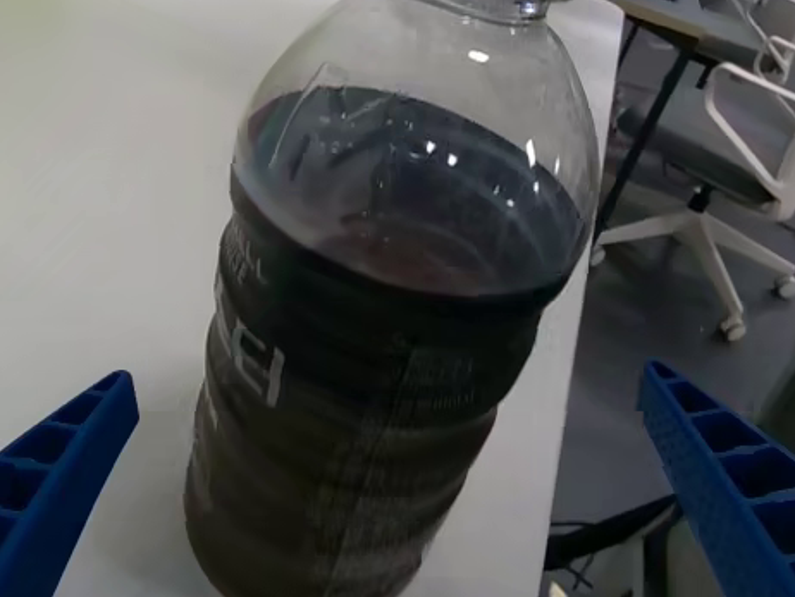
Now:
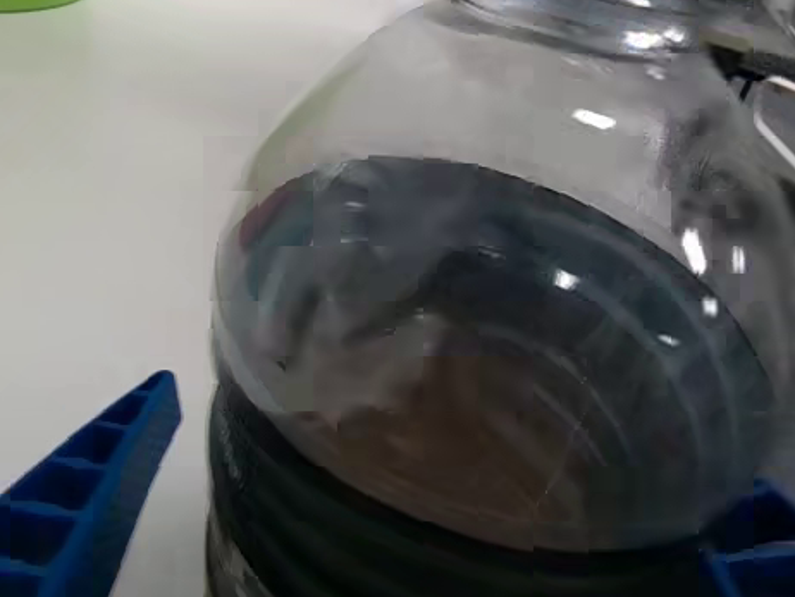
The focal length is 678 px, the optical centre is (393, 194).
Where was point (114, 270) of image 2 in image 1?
[107, 190]
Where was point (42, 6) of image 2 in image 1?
out of view
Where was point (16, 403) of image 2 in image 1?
[29, 287]
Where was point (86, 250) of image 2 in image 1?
[83, 173]
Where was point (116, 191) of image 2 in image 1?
[106, 126]
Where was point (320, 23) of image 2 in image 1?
out of view
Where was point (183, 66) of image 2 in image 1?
[165, 20]
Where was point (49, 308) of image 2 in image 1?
[52, 217]
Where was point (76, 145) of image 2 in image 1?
[69, 85]
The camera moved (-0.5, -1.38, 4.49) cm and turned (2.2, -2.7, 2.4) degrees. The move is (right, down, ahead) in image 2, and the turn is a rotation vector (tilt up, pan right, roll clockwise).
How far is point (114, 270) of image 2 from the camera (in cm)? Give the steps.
Match in image 1: (107, 190)
Lens distortion: small
Without the rotation = (107, 190) rotated by (-2.2, 2.7, -2.4) degrees = (144, 227)
Shift in y = 227 - 270 = -43 px
Pixels from centre = 227 - 194 = 33 px
Depth = (focal length * move down - pixels from centre * move ahead) / shift = (678 * (-1.38) - 33 * 4.49) / (-43) = (-935.64 - 148.17) / (-43) = -1083.81 / (-43) = 25.2 cm
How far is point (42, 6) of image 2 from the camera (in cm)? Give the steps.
Match in image 1: out of view, so can't triangulate
Depth ~ 47.1 cm
